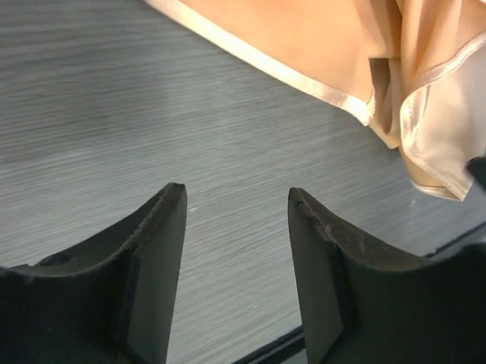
Q: What is the lateral distance, with direction, from the gripper tips to the cloth @ x=394, y=37?
A: Right by 0.097m
Q: If the hand keeps moving straight where it points, how far until the fingertips are level with the cloth @ x=394, y=37?
A: 0.109m
